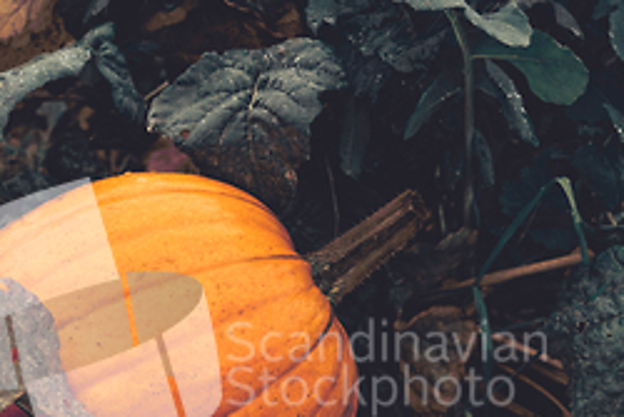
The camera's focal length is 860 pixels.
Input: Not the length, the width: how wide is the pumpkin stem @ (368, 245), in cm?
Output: 3.2 cm wide.
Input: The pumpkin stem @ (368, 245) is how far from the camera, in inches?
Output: Estimated at 23.4 in.
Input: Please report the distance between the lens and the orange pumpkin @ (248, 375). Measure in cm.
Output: The depth is 52.3 cm.
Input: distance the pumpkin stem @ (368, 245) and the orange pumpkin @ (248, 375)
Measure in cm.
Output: Estimated: 14.0 cm.
